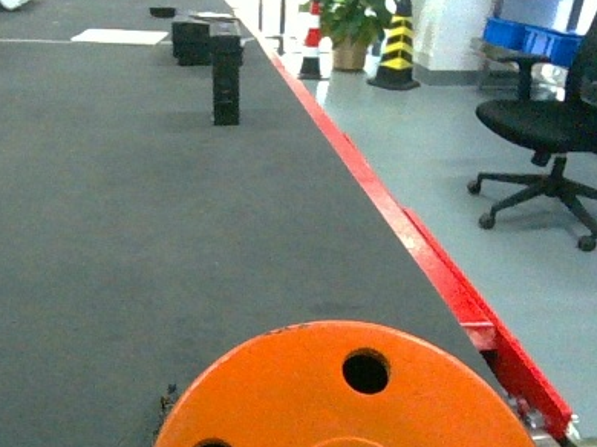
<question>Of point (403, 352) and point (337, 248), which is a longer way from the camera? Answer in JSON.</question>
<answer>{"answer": "point (337, 248)"}</answer>
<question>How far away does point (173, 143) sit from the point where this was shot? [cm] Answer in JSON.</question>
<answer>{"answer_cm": 87.8}</answer>
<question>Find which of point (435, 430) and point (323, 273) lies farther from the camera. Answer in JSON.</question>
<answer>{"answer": "point (323, 273)"}</answer>
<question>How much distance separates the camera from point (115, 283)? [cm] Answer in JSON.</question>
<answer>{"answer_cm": 52.8}</answer>
